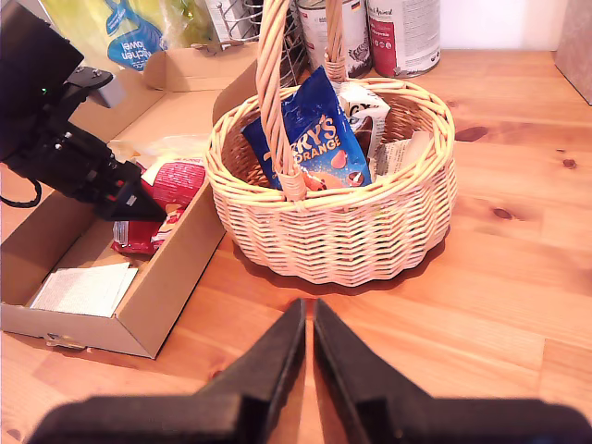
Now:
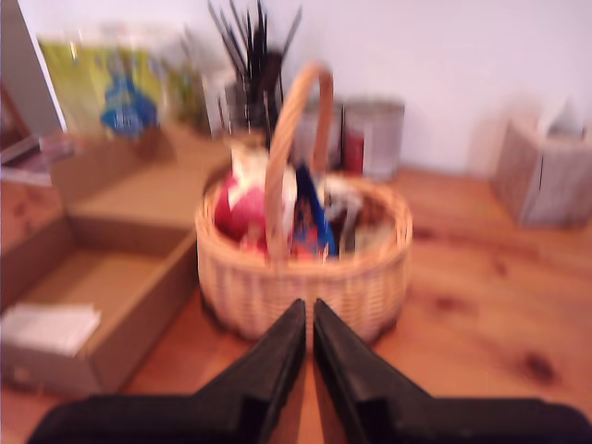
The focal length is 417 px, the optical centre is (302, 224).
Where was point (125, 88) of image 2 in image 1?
[124, 14]
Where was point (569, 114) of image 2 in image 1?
out of view
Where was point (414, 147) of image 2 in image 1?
[457, 24]
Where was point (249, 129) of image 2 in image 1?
hidden
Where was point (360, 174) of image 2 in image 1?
[394, 70]
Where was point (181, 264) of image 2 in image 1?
[202, 205]
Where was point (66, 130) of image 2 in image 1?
hidden
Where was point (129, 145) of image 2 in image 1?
[136, 78]
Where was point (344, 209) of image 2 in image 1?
[369, 118]
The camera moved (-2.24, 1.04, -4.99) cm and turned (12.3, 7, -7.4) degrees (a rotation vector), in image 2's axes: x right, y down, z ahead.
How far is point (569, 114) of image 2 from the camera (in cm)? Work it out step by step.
Same point in image 1: out of view, so can't triangulate
Depth by eye ≈ 56.6 cm
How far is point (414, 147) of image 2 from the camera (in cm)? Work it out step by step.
Same point in image 1: (457, 24)
Lens distortion: small
With the camera's turn undone = (457, 24) rotated by (-12.3, -7, 7.4) degrees = (409, 146)
Parallax in x = 409 − 414 = -5 px, too small to triangulate
Depth by eye ≈ 74.3 cm
